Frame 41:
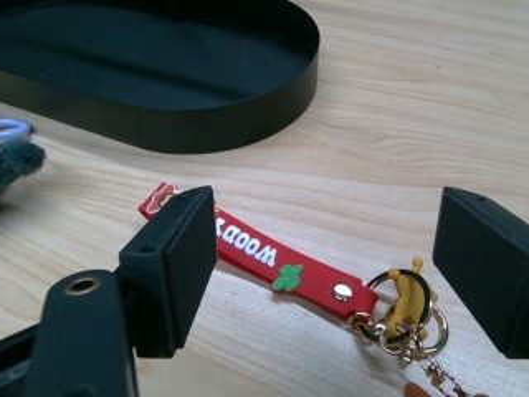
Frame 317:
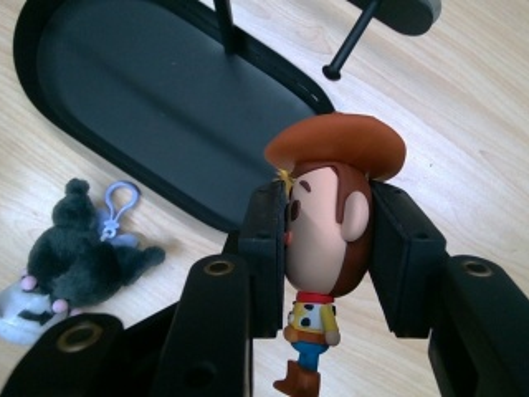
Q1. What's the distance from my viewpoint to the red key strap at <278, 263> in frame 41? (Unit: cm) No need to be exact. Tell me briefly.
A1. Depth: 15 cm.

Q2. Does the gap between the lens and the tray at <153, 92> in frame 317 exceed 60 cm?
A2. no

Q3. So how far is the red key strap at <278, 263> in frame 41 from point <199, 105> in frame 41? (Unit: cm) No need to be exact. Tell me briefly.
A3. Close to 13 cm.

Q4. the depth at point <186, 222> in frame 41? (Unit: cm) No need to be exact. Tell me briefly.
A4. Roughly 8 cm from the viewpoint.

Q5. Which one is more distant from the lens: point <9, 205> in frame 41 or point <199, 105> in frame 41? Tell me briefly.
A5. Looks like point <199, 105> in frame 41.

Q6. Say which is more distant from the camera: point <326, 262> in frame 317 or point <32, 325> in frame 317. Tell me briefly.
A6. Probably point <32, 325> in frame 317.

